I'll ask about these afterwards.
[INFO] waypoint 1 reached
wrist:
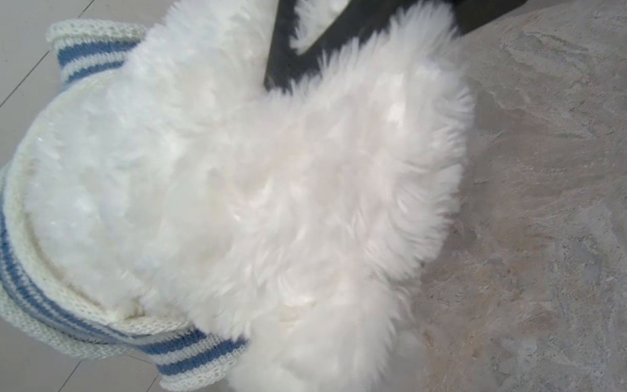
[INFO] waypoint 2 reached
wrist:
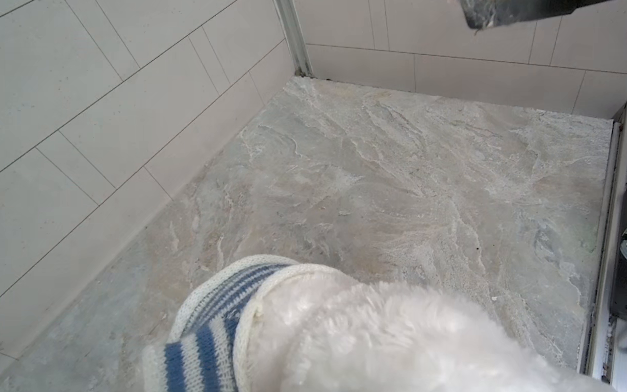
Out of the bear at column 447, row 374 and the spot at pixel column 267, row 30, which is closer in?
the bear at column 447, row 374
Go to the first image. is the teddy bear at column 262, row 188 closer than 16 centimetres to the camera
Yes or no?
yes
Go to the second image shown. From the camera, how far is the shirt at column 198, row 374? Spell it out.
eighteen centimetres
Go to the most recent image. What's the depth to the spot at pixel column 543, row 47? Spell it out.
fifty-nine centimetres
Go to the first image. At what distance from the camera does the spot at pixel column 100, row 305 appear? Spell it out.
fifteen centimetres
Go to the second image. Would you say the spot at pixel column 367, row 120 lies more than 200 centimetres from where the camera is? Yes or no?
no
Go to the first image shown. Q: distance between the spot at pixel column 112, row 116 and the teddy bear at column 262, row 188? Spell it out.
six centimetres
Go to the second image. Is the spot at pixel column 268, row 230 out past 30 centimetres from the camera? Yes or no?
yes
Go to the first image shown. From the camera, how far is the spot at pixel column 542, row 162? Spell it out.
thirty-nine centimetres
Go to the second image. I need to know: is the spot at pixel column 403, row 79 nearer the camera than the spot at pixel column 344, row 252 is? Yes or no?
no
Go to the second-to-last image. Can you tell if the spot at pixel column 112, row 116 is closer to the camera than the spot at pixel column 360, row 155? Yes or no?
no
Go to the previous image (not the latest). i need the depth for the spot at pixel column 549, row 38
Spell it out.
fifty centimetres
